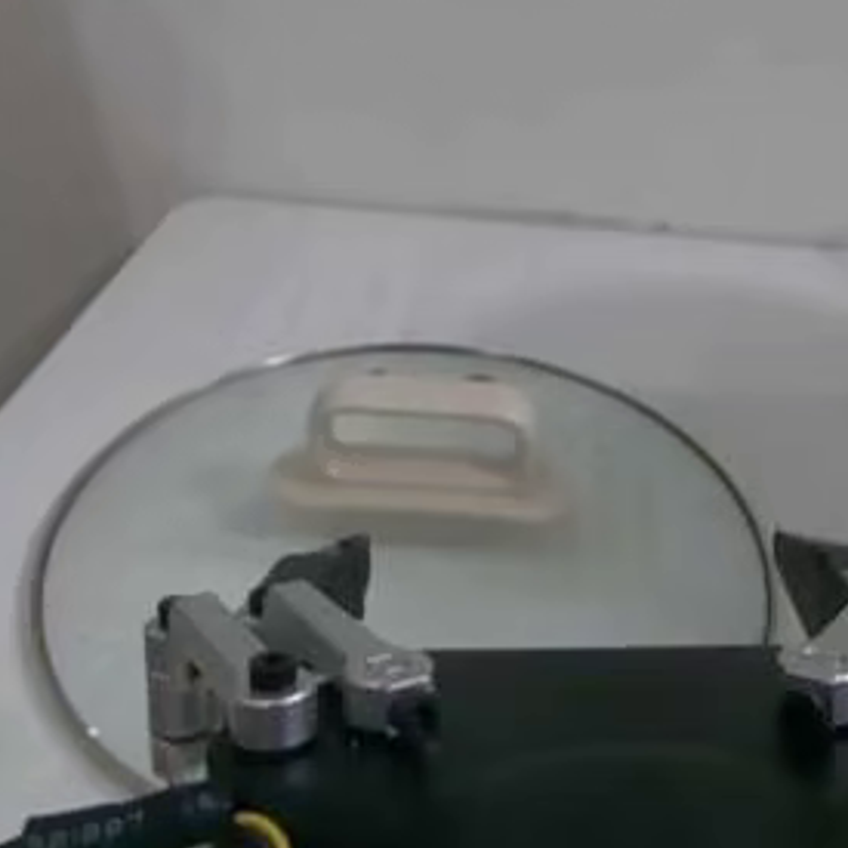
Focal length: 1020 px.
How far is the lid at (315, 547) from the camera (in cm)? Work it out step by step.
Actual size ~ 28.3 cm
Opposite edges: (32, 613), (708, 458)
Size in pixels = sqrt((708 - 32)**2 + (613 - 458)**2) = 694 px
Depth = focal length * actual size / size in pixels = 1020 * 28.3 / 694 = 41.6 cm
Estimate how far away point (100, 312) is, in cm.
54.9
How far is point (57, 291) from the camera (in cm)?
74.3
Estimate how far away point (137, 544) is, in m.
0.39
